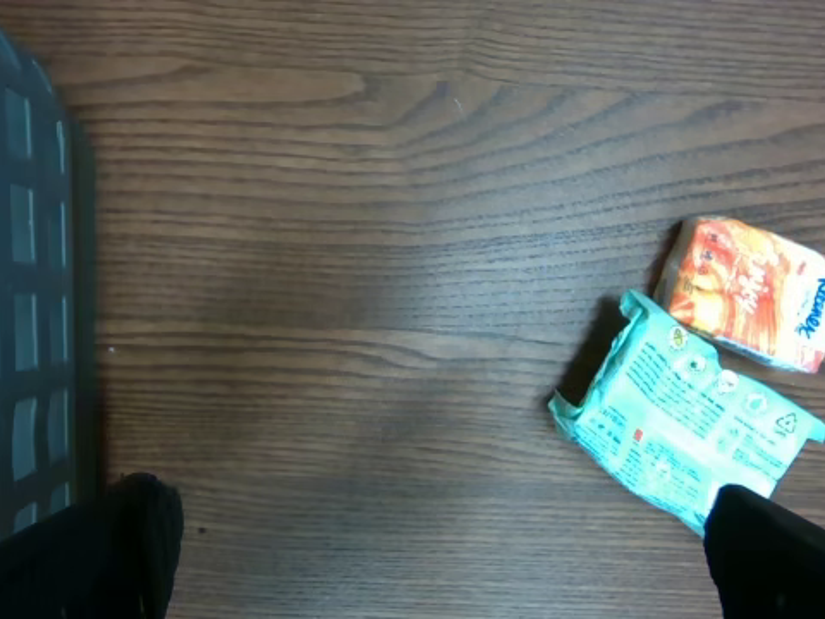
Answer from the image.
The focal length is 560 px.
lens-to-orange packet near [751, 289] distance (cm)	24.9
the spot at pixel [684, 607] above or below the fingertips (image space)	below
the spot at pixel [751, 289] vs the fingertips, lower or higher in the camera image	higher
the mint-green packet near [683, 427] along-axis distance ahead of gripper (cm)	13.2
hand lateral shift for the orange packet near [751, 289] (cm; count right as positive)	+14.1
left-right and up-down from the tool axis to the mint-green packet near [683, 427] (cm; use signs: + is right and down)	+11.1, +8.4
